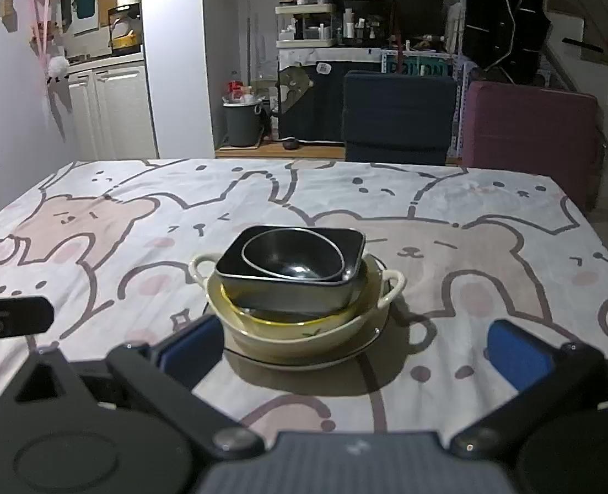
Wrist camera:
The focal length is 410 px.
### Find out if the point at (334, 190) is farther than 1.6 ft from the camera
yes

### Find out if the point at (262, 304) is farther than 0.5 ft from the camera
yes

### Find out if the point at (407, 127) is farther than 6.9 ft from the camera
no

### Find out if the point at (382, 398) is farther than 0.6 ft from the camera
yes

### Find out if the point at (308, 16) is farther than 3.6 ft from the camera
yes

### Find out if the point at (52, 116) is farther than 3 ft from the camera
yes

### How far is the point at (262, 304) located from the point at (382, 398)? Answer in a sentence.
I'd say 0.5 ft.

